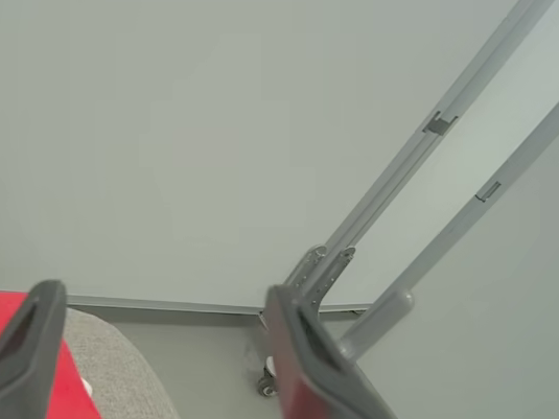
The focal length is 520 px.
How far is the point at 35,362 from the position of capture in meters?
0.08

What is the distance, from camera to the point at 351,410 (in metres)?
0.08

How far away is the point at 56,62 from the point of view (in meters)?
0.49

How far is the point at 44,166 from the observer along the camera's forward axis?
55.0 centimetres

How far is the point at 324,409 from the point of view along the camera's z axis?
0.253 ft

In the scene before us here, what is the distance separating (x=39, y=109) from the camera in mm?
507
